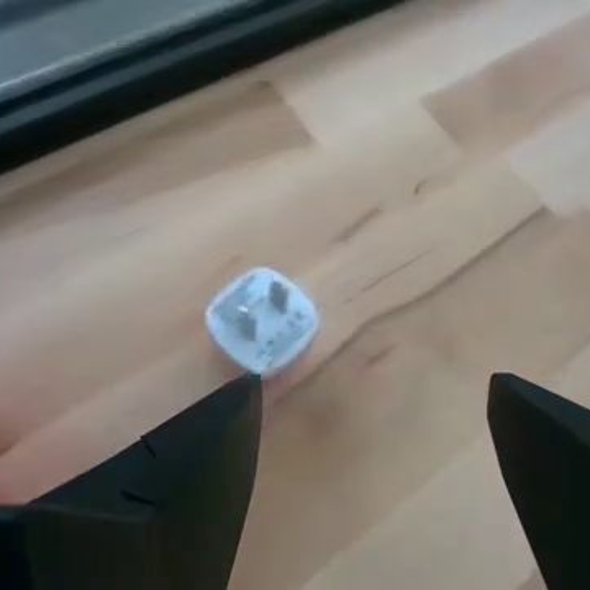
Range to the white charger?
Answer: 15.7 cm.
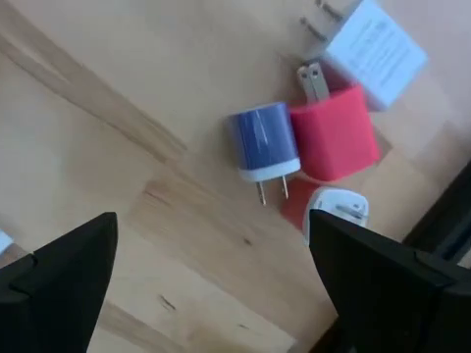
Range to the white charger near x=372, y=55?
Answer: 15.6 cm.
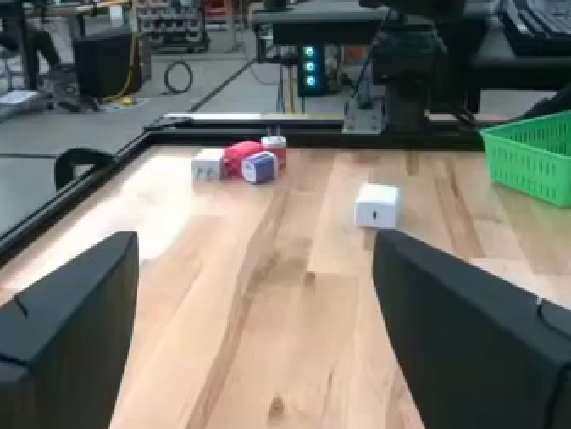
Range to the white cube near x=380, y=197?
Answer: 52.1 cm.
